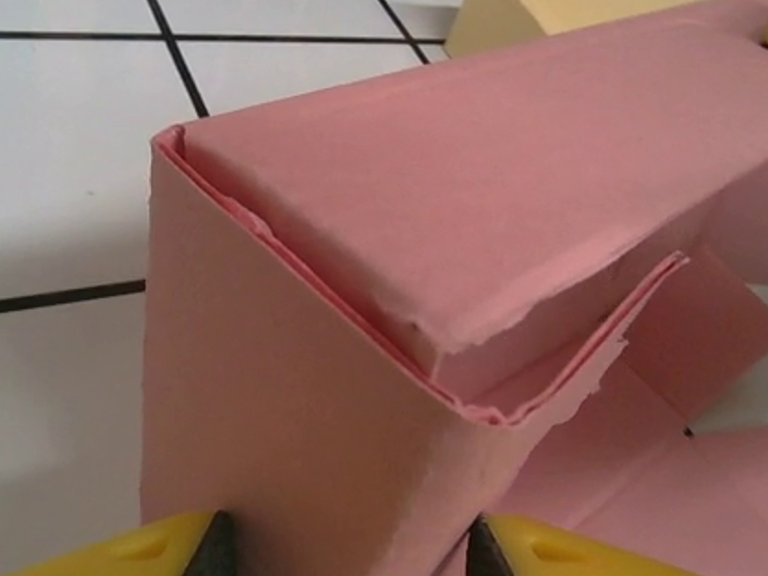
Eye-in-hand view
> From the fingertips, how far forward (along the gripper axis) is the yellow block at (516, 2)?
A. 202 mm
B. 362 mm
A. 202 mm
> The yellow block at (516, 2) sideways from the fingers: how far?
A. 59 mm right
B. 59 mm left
A. 59 mm right
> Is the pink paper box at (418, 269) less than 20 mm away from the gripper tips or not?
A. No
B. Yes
A. No
